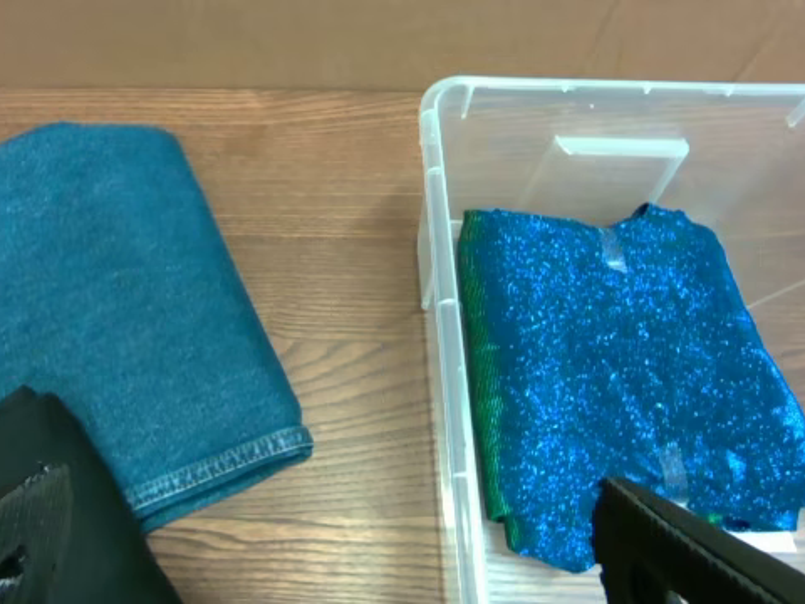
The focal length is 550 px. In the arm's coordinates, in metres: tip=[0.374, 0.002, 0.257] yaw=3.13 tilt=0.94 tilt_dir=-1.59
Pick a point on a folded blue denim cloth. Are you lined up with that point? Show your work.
Folded blue denim cloth: at (59, 302)
Going straight down, the gripper lands at: (316, 564)
Error right in the image ≈ -0.168 m
Error up in the image ≈ 0.146 m
Image right, in the arm's axes = (cos(yaw), sin(yaw)) = (cos(3.13), sin(3.13)) = (-1.000, 0.012)
Image up, in the arm's axes = (-sin(yaw), cos(yaw)) = (-0.012, -1.000)
Move = error right × image right + error up × image up = -0.168 × (-1.000, 0.012) + 0.146 × (-0.012, -1.000) = (0.166, -0.148) m
Target = tip + move = (0.374, 0.002) + (0.166, -0.148) = (0.540, -0.146) m
Length of the move = √(0.166² + (-0.148)²) = 0.222 m
Lined up (within 0.02 m)? 0.222 ≥ 0.02, so no
